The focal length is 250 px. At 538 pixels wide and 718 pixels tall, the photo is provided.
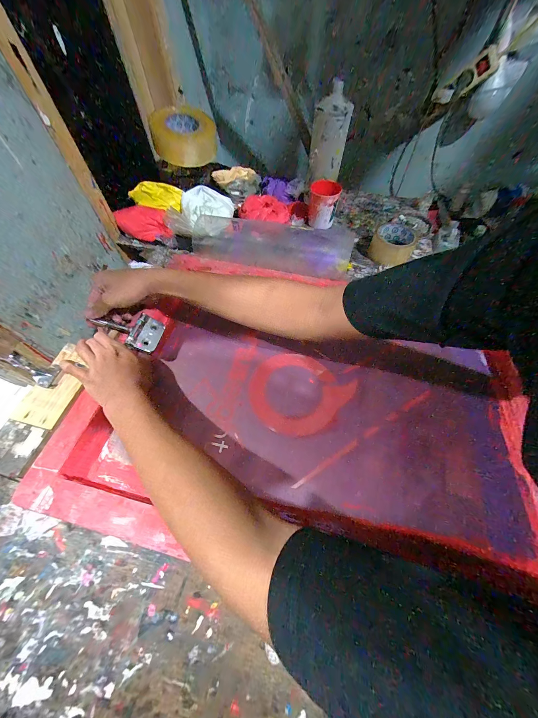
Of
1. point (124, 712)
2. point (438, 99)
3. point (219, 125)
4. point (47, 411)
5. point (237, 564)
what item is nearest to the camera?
point (237, 564)

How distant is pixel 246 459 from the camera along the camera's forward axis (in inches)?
13.55

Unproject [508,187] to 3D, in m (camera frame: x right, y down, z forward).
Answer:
(0.893, -0.638, 0.916)

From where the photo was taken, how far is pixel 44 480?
1.015 ft

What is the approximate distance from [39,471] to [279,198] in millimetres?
786

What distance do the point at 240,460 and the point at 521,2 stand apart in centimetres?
116.5

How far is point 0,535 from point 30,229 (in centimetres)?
47.4

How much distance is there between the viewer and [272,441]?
0.357 m

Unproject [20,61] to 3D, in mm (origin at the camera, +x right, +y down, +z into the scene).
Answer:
(-393, -470, 388)

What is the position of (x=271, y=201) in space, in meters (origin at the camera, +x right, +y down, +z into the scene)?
(0.007, -0.399, 0.622)

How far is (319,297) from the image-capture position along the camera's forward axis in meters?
0.325

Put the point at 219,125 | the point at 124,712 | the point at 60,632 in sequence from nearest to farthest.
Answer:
the point at 124,712
the point at 60,632
the point at 219,125

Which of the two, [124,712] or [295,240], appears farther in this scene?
[295,240]

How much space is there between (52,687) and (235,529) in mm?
272

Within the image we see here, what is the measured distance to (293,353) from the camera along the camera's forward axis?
434mm

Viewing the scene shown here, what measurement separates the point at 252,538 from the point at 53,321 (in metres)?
0.577

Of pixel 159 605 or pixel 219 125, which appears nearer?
pixel 159 605

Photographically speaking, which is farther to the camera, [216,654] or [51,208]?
[51,208]

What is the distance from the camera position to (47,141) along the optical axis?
44.0 centimetres

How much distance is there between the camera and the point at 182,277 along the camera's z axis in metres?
0.360

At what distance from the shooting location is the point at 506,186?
898 millimetres

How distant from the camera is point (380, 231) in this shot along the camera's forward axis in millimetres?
574

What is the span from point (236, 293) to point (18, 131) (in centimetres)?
45.6
